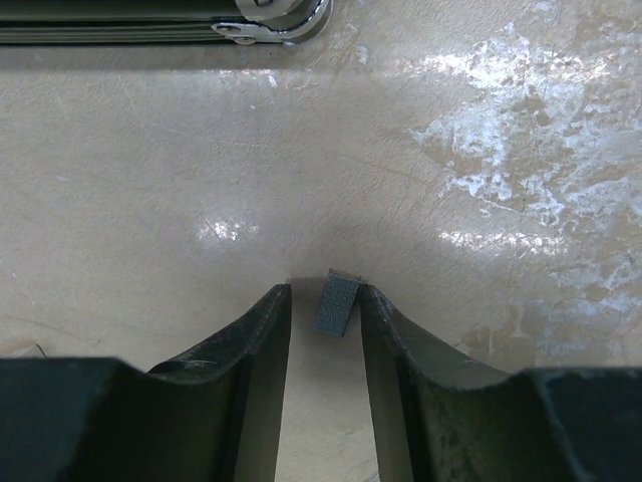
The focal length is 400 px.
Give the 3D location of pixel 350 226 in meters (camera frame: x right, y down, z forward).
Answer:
(0.008, -0.007, 0.144)

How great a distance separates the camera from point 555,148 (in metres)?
0.129

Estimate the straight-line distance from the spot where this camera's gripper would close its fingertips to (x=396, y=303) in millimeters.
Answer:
28

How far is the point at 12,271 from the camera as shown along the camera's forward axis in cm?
16.3

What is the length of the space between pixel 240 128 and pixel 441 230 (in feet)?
0.261

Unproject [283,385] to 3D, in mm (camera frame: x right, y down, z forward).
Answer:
(-14, 43, 124)

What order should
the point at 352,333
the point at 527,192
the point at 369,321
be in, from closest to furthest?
1. the point at 369,321
2. the point at 527,192
3. the point at 352,333

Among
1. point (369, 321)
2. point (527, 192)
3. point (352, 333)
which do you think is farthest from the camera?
point (352, 333)

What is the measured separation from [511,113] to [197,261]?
0.124 m

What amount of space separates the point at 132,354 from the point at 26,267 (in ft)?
0.184

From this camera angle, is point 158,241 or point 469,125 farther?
point 158,241

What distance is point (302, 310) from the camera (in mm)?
156

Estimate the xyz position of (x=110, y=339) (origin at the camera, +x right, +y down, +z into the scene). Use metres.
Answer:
(-0.094, 0.040, 0.169)

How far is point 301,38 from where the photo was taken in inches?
4.65

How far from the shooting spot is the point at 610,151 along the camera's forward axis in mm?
128

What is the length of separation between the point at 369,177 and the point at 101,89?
98 millimetres

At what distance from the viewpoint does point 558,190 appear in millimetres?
133

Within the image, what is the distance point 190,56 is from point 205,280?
8.1 centimetres

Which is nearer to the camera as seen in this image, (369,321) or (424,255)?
(369,321)

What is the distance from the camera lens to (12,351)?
0.176m

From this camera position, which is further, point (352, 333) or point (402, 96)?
point (352, 333)

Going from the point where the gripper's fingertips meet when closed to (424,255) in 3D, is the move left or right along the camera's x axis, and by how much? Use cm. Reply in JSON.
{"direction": "right", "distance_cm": 3.6}

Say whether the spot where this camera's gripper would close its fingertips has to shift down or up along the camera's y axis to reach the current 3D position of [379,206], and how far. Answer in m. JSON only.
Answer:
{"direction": "up", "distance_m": 0.032}

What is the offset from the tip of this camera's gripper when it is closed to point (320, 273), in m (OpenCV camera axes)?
(-0.002, -0.008, 0.001)

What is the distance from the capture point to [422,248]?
144 millimetres

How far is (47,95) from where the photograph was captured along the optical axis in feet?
0.455

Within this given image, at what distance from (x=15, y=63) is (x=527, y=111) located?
17.5 cm
